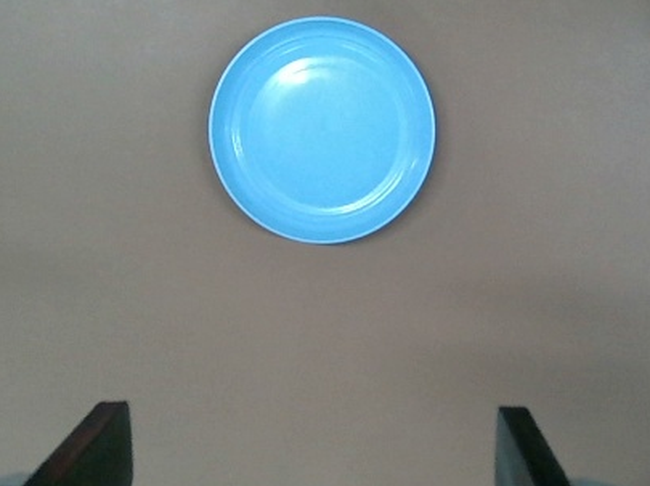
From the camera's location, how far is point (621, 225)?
0.562 metres

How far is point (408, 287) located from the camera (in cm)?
58.8

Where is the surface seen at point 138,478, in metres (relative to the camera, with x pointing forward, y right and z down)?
(0.648, -0.185, 0.234)

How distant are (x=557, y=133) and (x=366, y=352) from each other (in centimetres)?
27.2

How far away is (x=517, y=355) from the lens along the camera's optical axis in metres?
0.595

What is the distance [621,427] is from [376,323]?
0.262m

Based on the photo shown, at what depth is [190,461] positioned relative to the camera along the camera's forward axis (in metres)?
0.640

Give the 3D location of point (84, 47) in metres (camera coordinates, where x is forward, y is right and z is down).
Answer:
(0.563, -0.218, -0.178)

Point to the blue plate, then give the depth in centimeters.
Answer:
(321, 129), 55.6 centimeters

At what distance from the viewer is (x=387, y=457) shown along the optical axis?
0.625 meters

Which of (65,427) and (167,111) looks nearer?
(167,111)

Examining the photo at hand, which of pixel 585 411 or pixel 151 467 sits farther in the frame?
pixel 151 467

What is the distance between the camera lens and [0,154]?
1.931 ft

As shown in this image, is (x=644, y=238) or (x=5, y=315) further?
(x=5, y=315)

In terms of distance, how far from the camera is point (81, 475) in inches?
5.08

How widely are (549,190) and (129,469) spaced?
1.600ft

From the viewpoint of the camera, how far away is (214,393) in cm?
62.3
